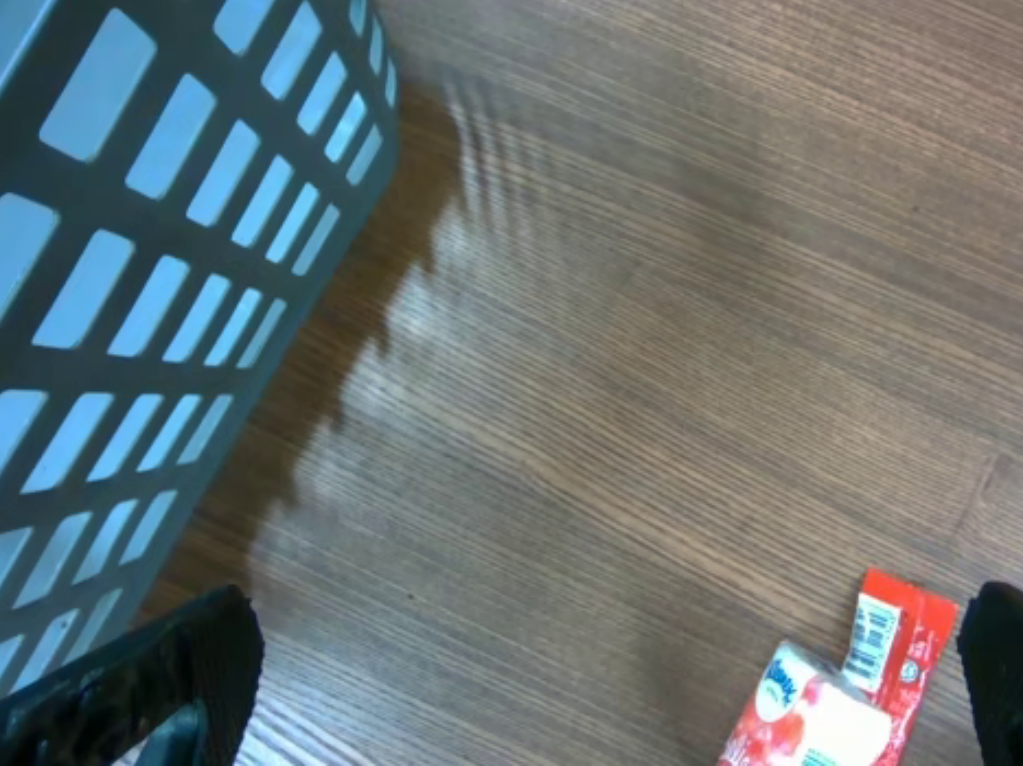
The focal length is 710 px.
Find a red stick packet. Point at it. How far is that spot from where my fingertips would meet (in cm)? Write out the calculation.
Where the fingertips would meet: pixel (608, 625), depth ≈ 9.5 cm
Red stick packet: pixel (903, 627), depth ≈ 27.0 cm
Ahead = object depth − fingertip depth = 27.0 − 9.5 = 17.5 cm
Right of the fingertips ≈ 11.1 cm
Down from the fingertips ≈ 6.3 cm
Total distance = √(ahead² + right² + down²) = √(17.5² + 11.1² + 6.3²) = 21.7 cm
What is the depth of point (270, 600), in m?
0.279
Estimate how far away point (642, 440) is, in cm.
28.4
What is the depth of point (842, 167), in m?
0.295
